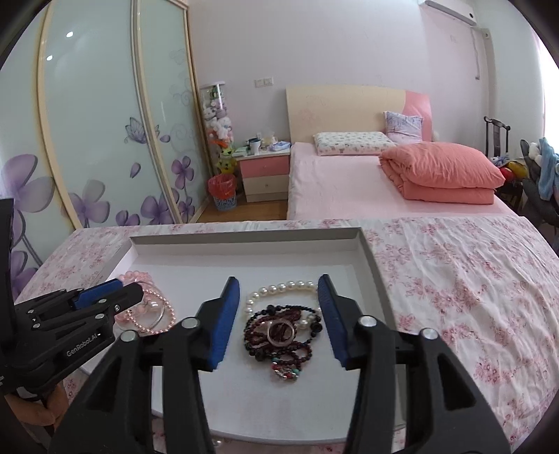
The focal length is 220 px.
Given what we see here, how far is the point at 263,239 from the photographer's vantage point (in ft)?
0.835

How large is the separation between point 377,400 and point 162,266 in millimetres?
287

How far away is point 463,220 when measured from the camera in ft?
0.885

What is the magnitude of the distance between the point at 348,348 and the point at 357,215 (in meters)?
0.876

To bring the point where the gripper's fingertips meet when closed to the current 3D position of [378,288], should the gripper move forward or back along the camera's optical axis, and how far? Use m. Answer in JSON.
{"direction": "forward", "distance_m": 0.042}

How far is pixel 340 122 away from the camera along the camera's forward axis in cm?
178.9

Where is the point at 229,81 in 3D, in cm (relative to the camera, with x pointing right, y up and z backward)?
(-47.9, 141.2, -171.4)

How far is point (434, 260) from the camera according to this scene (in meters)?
0.215

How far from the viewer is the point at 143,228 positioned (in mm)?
364

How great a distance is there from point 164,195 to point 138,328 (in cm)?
148.3

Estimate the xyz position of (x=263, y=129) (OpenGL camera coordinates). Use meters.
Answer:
(-0.151, 0.954, -1.971)

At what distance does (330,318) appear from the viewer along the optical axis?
3.55 inches

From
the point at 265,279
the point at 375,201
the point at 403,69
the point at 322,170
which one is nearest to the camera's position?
the point at 265,279

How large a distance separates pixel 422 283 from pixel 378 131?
6.666 ft

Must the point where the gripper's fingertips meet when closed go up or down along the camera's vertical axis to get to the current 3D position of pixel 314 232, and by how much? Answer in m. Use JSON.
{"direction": "up", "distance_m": 0.030}

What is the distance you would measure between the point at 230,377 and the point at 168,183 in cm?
160.7

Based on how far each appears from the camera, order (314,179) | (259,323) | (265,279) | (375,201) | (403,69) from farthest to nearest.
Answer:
(403,69)
(314,179)
(375,201)
(265,279)
(259,323)

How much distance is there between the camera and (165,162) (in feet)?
4.593

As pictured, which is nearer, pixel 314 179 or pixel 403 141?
pixel 314 179

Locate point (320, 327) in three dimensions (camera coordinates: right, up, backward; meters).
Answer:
(0.035, -0.085, -0.165)

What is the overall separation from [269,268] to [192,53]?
7.805ft

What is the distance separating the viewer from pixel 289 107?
5.804 ft

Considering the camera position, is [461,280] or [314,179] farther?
[314,179]

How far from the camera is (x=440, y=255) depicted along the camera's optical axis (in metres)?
0.218

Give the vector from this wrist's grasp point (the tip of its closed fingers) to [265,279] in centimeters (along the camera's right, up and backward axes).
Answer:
(-1.5, -2.0, -9.9)

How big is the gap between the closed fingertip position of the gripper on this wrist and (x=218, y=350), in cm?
6.4
